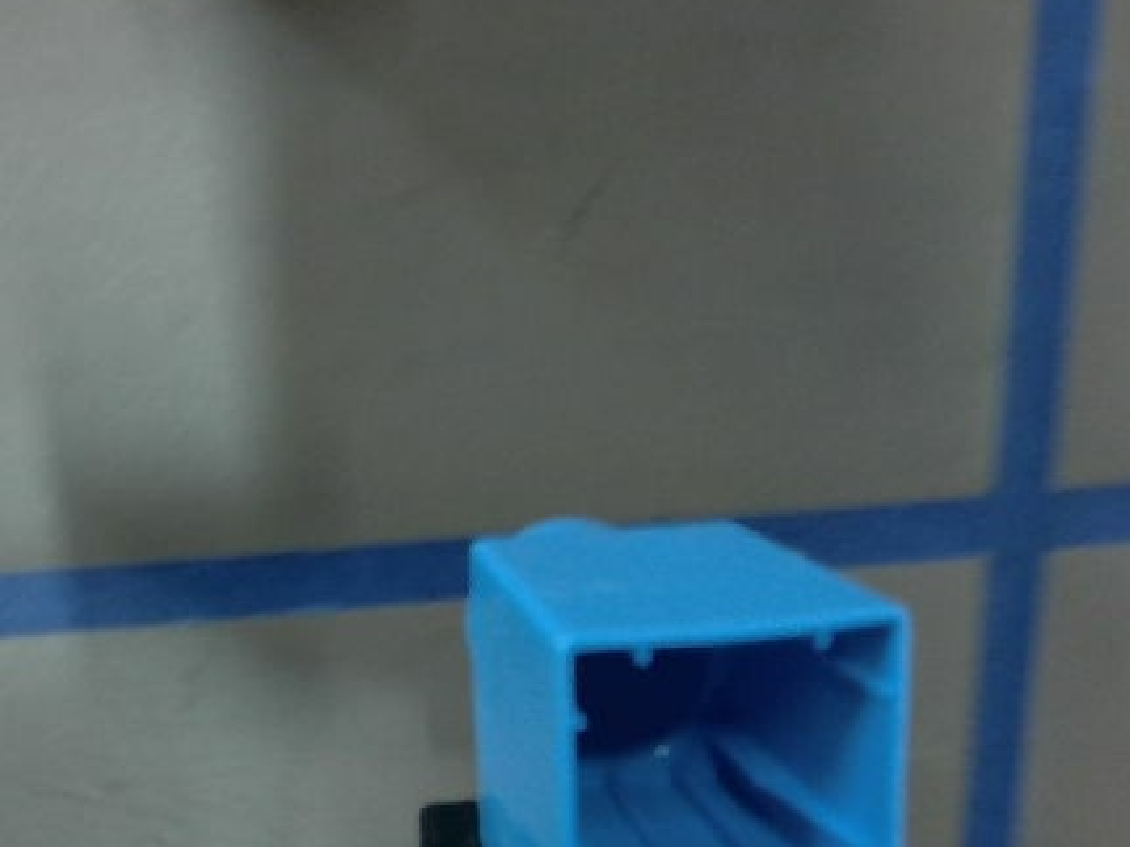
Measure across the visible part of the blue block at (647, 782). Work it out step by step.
True size ≈ 4.6 cm
Endpoints: (480, 796), (906, 762)
Size in the image = √((906 − 480)² + (796 − 762)²) = 427 px
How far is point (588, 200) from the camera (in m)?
0.174
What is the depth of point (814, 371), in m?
0.183
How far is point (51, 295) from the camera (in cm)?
17.1
